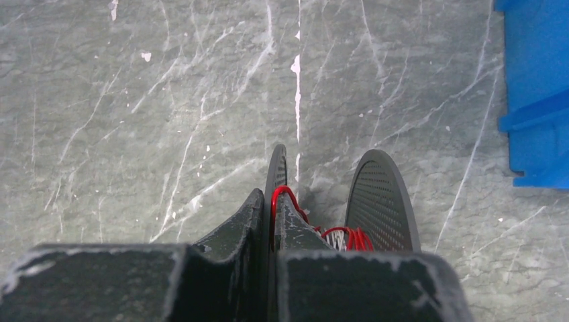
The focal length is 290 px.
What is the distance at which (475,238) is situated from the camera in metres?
0.298

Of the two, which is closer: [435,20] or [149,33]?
[435,20]

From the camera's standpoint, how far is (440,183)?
306mm

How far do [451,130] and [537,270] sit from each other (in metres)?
0.164

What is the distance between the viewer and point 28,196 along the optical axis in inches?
13.17

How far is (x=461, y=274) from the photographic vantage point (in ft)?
0.968

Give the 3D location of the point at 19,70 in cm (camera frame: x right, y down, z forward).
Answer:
(-32.5, -11.3, 35.2)

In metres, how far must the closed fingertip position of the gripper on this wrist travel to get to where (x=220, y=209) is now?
0.184

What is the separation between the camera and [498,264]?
29.4cm

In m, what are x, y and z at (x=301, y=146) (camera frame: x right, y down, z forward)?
(0.020, -0.018, 0.320)

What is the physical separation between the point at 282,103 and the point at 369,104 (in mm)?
96

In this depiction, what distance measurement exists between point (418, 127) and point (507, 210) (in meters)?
0.125

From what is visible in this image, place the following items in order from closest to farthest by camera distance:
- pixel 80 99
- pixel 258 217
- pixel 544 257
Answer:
pixel 258 217
pixel 544 257
pixel 80 99

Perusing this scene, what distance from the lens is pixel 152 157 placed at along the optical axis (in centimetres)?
32.9

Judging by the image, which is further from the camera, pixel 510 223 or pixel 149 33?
pixel 149 33

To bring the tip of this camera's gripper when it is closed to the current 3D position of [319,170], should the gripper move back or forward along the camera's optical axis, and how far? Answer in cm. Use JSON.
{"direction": "forward", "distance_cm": 16.6}

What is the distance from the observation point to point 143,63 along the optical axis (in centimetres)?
34.2

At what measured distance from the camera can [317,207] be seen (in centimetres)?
31.2

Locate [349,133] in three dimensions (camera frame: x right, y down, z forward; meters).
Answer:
(0.073, -0.032, 0.318)

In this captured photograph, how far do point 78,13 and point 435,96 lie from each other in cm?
43.7

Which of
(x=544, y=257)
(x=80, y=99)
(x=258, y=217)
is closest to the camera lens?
(x=258, y=217)

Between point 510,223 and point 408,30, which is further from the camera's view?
point 408,30

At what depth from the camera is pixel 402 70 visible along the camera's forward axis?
32.1cm

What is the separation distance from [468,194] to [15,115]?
0.529 metres

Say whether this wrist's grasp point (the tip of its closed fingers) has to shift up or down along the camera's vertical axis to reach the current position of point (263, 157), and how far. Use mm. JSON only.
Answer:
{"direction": "up", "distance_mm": 24}

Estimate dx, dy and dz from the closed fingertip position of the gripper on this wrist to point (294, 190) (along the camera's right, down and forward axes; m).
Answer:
(0.017, 0.013, 0.166)

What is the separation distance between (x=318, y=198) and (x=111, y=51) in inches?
11.92
